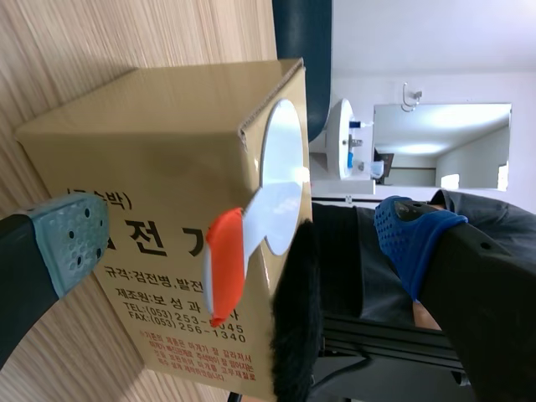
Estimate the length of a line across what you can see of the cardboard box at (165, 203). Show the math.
True size: about 19.3 cm
Edge pixels: (158, 69), (174, 375)
Size in pixels = sqrt((174 - 158)^2 + (375 - 69)^2) = 306 px
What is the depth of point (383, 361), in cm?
79.9
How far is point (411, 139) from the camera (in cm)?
274.8
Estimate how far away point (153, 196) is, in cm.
12.7
